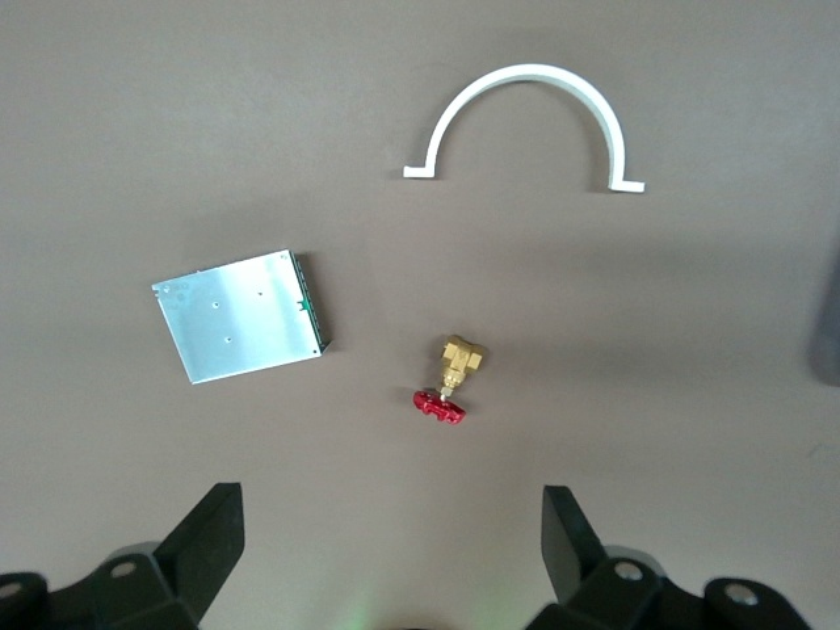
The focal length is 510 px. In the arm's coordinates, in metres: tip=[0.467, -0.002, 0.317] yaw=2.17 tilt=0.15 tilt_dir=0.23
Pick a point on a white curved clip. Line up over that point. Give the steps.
White curved clip: pixel (541, 72)
Where the gripper would land: (432, 308)
Error right in the picture ≈ 0.089 m
Error up in the picture ≈ 0.194 m
Picture right, in the arm's axes = (cos(yaw), sin(yaw)) = (cos(2.17), sin(2.17)) = (-0.564, 0.826)
Picture up, in the arm's axes = (-sin(yaw), cos(yaw)) = (-0.826, -0.564)
Move = error right × picture right + error up × picture up = 0.089 × (-0.564, 0.826) + 0.194 × (-0.826, -0.564) = (-0.210, -0.036) m
Goal = tip + move = (0.467, -0.002) + (-0.210, -0.036) = (0.257, -0.038) m
Length of the move = √((-0.210)² + (-0.036)²) = 0.213 m
Lined up to begin with (within 0.02 m)? 0.213 ≥ 0.02, so no
